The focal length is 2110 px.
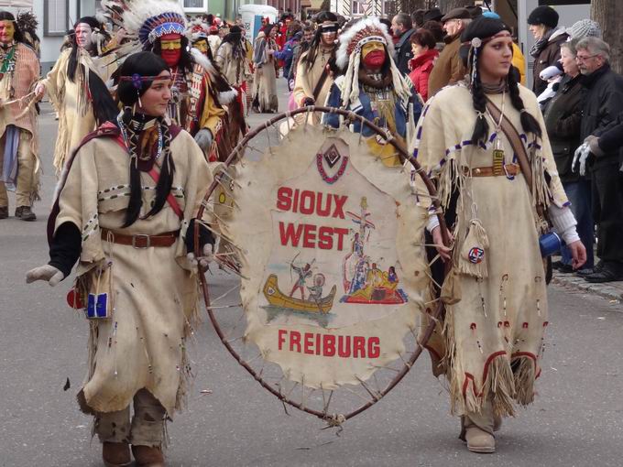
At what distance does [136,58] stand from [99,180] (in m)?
0.53

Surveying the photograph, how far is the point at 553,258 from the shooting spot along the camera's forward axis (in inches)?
693

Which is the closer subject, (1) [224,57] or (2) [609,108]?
(2) [609,108]

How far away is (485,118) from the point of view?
8895 mm

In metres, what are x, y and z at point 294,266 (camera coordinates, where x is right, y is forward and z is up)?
(-0.07, 8.16, -0.13)

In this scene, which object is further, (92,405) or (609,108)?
(609,108)

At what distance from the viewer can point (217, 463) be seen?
8.72 metres

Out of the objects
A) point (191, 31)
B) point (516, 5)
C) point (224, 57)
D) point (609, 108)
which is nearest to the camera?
point (191, 31)

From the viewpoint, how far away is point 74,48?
15692mm

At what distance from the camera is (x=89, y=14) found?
58.2 meters

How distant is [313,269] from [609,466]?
61.7 inches

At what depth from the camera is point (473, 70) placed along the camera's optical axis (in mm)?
8966

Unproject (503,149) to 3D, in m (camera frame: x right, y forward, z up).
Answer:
(0.81, 8.89, 0.35)

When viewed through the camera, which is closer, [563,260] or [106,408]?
[106,408]

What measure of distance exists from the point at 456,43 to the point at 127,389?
422 inches

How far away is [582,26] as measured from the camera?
17.1 metres

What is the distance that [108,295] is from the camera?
26.8 ft

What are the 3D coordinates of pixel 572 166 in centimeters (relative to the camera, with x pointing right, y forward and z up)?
(200, 1622, 52)

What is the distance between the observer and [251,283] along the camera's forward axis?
8.12 metres

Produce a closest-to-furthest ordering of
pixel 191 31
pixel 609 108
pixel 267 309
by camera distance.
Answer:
pixel 267 309 → pixel 191 31 → pixel 609 108

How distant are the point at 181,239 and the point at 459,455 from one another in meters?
1.54

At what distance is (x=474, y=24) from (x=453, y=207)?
0.78 metres

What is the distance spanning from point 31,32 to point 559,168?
678 cm
